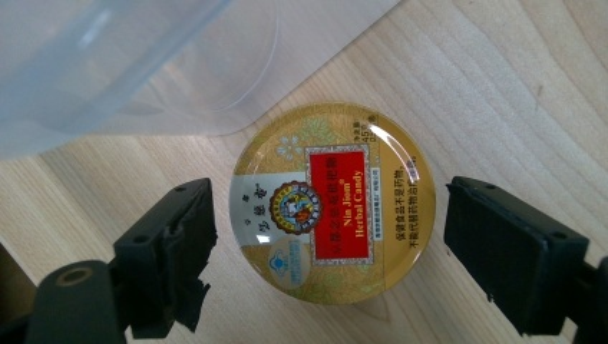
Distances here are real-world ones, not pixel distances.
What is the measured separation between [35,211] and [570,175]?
226 millimetres

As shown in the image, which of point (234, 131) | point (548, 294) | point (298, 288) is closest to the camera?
point (548, 294)

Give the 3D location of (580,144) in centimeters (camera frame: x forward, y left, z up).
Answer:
(11.8, -10.5, 1.1)

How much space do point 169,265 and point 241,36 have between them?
9.5 cm

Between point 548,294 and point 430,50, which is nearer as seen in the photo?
point 548,294

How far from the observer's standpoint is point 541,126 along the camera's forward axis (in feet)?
0.389

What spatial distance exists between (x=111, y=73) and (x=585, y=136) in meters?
0.191

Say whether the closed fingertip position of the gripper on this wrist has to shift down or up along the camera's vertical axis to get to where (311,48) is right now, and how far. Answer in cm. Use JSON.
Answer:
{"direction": "up", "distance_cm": 5.5}

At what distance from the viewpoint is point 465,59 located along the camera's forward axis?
119mm

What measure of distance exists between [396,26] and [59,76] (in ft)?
0.470

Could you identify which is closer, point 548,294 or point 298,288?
point 548,294

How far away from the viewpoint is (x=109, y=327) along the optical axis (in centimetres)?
4.8

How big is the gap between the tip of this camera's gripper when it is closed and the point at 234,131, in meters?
0.047

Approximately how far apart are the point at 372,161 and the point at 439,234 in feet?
0.159

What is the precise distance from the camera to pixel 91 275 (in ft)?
0.195

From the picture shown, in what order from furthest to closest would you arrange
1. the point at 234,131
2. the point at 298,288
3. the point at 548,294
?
the point at 234,131, the point at 298,288, the point at 548,294

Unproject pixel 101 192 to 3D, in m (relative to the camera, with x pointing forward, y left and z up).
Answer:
(0.136, 0.089, -0.009)

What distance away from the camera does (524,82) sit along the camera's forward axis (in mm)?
118

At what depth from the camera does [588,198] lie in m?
0.119

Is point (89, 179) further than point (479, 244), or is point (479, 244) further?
point (89, 179)

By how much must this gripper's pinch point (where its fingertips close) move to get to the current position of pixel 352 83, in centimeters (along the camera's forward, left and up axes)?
(1.1, -1.0, 4.1)

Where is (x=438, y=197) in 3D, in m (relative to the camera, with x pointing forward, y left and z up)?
(0.124, -0.054, -0.010)

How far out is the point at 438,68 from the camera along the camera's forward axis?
0.120 meters

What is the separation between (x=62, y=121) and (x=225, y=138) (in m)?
0.074

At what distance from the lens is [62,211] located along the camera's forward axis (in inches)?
5.45

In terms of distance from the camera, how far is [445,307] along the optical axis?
127 millimetres

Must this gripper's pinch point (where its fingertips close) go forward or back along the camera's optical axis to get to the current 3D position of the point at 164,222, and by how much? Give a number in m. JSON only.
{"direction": "back", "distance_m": 0.042}
